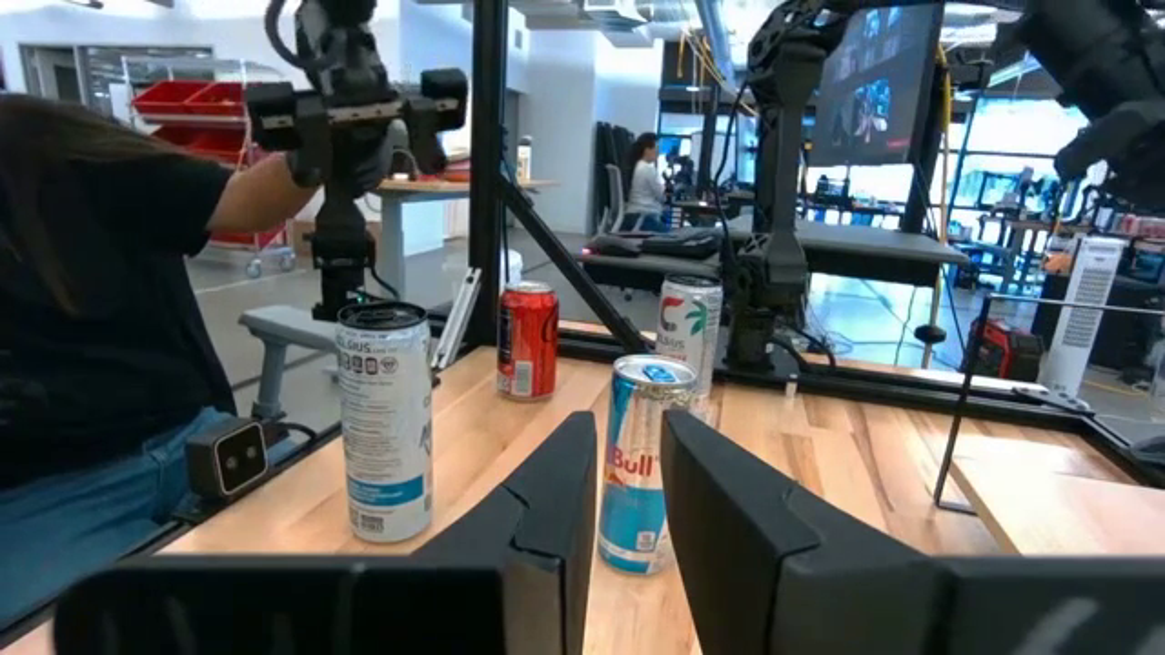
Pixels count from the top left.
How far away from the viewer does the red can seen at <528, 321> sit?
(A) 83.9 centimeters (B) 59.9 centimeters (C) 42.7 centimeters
B
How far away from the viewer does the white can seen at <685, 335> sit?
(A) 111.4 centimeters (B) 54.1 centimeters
B
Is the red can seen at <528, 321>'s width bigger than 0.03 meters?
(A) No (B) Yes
B
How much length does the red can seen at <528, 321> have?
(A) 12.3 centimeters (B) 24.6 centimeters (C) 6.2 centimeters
A
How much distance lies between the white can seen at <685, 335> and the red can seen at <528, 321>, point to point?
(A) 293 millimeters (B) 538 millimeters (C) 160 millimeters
C
